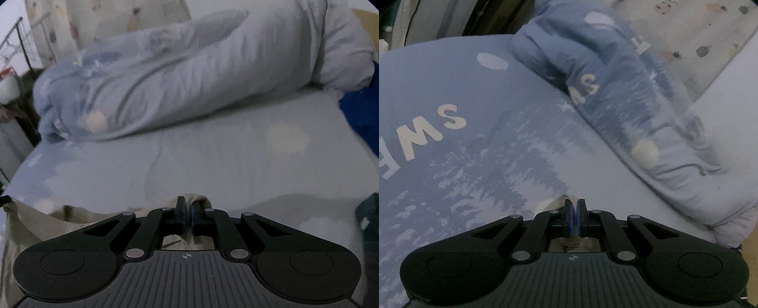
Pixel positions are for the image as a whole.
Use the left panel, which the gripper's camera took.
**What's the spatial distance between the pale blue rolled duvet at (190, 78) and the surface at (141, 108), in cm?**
13.8 cm

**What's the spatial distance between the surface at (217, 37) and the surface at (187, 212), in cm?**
58.1 cm

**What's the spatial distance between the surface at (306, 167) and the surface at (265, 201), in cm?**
10.6 cm

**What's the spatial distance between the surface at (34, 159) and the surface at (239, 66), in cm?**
88.8 cm

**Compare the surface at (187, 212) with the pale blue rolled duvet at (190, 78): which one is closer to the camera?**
The surface at (187, 212)

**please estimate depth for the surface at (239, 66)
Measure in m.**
0.339 m

